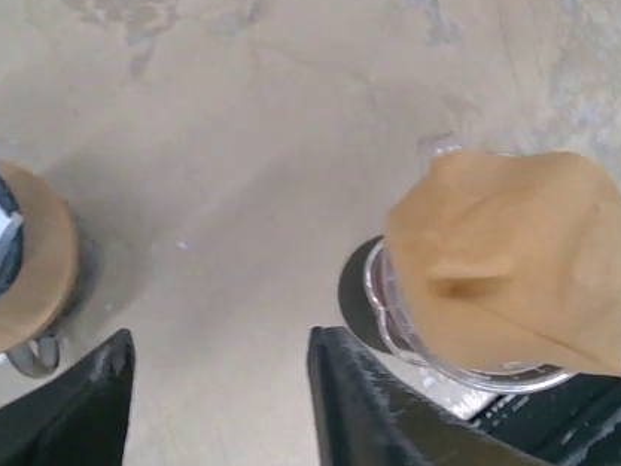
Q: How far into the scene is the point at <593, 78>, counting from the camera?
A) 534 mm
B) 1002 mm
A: A
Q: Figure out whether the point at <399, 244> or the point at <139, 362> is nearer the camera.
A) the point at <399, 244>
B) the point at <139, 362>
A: A
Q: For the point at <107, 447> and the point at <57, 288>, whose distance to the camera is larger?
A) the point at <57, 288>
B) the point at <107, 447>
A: A
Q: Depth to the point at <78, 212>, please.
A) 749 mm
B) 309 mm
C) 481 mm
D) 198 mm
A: C
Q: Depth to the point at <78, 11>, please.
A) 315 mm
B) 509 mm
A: B
